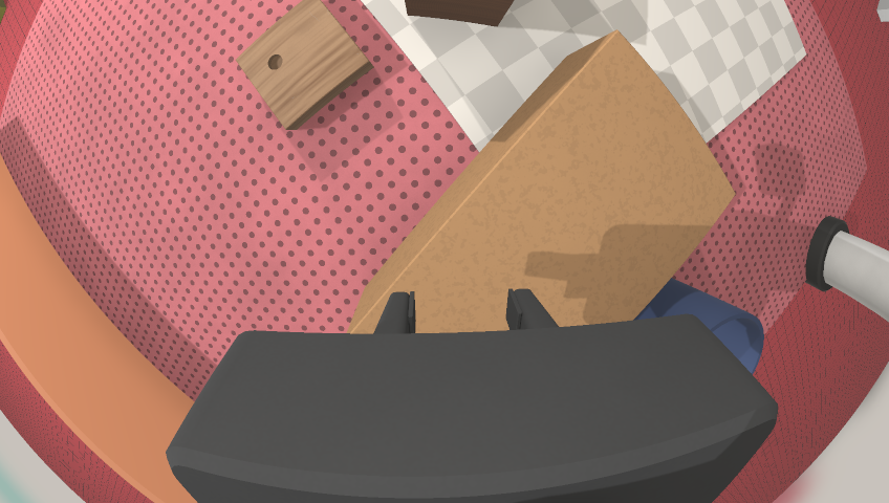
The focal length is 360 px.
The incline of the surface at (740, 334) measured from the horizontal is 83 degrees.
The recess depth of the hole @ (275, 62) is 0.4 centimeters.
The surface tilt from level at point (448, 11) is 90 degrees.
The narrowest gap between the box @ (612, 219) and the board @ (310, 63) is 8.7 centimeters.
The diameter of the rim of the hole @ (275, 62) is 1.0 centimeters.
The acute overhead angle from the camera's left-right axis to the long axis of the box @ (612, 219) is 50 degrees.
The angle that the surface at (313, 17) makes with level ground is 0 degrees.
